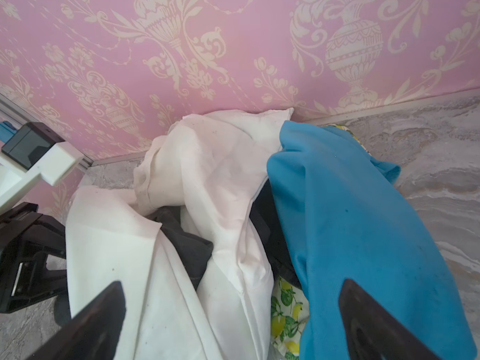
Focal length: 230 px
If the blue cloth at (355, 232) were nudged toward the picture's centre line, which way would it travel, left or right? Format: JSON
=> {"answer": "left"}
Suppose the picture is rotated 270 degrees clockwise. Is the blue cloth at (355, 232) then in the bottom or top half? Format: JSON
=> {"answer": "top"}
